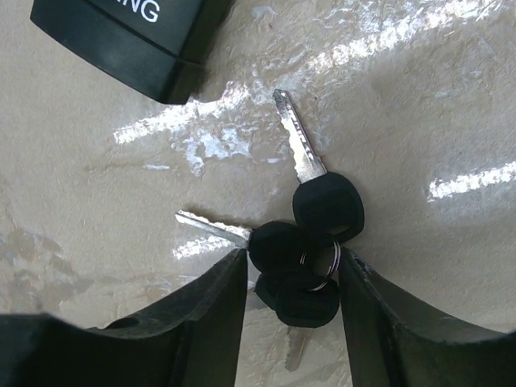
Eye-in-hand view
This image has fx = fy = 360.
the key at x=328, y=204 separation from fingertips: 2.9 centimeters
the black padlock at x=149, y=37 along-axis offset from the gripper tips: 3.4 centimeters
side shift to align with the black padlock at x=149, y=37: left: 4.6 centimeters
